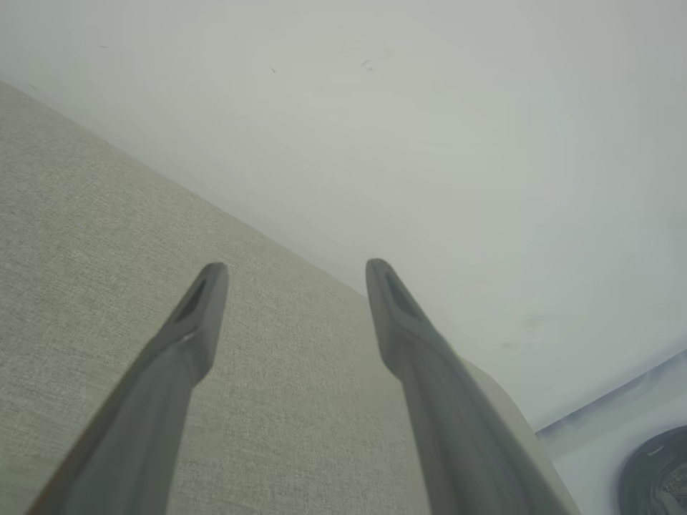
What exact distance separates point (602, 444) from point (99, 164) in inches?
66.91

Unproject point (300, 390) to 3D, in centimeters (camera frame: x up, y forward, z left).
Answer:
(-11.0, 29.4, 3.6)

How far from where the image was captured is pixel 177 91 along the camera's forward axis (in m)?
0.488

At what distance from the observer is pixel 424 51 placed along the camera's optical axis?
1.717 feet

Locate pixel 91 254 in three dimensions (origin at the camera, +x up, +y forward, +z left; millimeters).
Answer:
(2, 240, 183)

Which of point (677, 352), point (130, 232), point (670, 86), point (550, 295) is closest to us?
point (130, 232)

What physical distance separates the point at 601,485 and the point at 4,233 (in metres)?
1.663

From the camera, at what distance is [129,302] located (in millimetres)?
236

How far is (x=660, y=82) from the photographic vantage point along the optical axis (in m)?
0.619

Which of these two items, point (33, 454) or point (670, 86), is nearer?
point (33, 454)

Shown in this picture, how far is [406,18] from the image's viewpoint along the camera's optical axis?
49.6 centimetres

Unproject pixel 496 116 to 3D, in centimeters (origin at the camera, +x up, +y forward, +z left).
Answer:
(23.5, 60.0, -25.3)

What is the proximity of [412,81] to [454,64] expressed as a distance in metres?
0.067

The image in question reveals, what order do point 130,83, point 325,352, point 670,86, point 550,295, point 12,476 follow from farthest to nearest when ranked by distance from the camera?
point 550,295 > point 670,86 > point 130,83 > point 325,352 > point 12,476

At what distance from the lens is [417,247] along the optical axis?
720mm

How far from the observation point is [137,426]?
6.0 centimetres

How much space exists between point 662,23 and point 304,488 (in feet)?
2.700

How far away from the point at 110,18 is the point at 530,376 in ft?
4.059

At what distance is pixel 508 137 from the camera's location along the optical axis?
624 millimetres

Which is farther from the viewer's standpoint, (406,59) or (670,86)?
(670,86)

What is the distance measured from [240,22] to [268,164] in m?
0.204

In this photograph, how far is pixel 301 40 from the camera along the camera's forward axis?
0.484 meters

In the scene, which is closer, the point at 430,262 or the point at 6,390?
the point at 6,390
